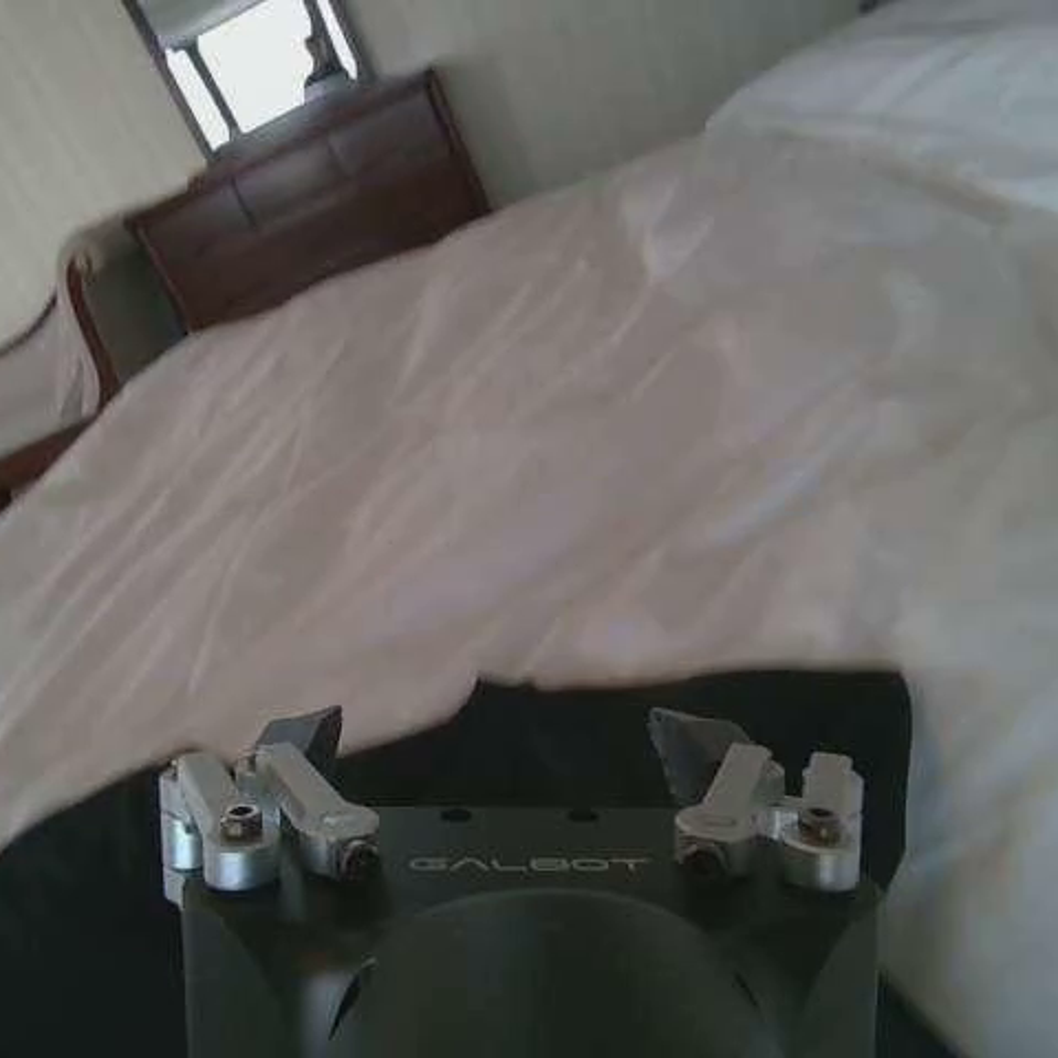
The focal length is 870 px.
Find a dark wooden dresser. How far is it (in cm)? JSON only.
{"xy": [362, 177], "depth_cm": 272.9}
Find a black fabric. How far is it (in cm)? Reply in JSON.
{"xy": [38, 957], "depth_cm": 37.3}
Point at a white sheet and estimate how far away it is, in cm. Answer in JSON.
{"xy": [768, 395], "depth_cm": 54.5}
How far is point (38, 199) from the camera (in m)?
3.19
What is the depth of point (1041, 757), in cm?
27.4
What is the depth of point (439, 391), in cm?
79.9
